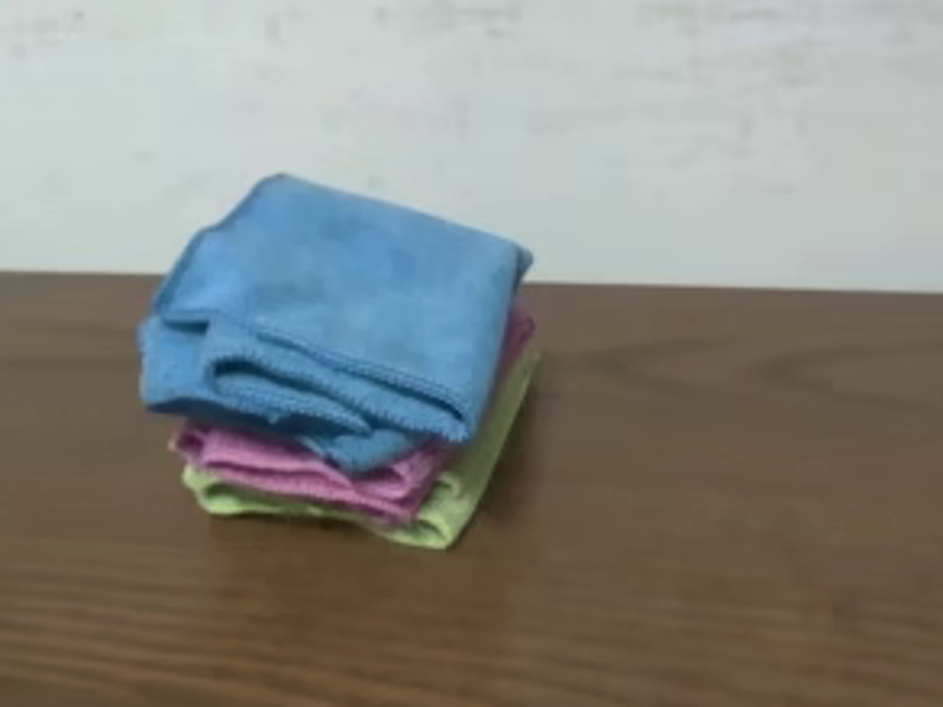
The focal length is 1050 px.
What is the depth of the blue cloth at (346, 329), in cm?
39.4
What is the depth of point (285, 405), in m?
0.363
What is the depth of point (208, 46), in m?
0.636
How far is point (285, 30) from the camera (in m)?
0.623
